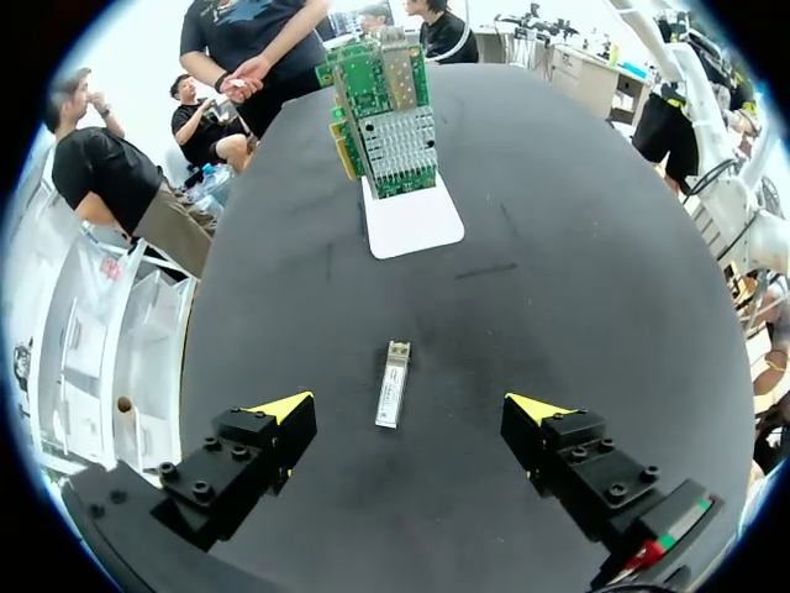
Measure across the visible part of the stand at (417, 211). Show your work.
Actual span ≈ 8.3 cm
Edges: (365, 219), (454, 207)
Span in pixels = sqrt((454 - 365)^2 + (219 - 207)^2) = 90 px
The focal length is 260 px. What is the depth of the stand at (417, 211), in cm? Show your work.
Distance = focal length * actual span / span in pixels = 260 * 8.3 / 90 = 24.0 cm
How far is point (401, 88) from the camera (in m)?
0.12
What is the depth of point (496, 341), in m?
0.17
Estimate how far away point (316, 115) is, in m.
0.40
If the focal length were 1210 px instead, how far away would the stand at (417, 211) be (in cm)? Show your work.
Distance = focal length * actual span / span in pixels = 1210 * 8.3 / 90 = 111.6 cm
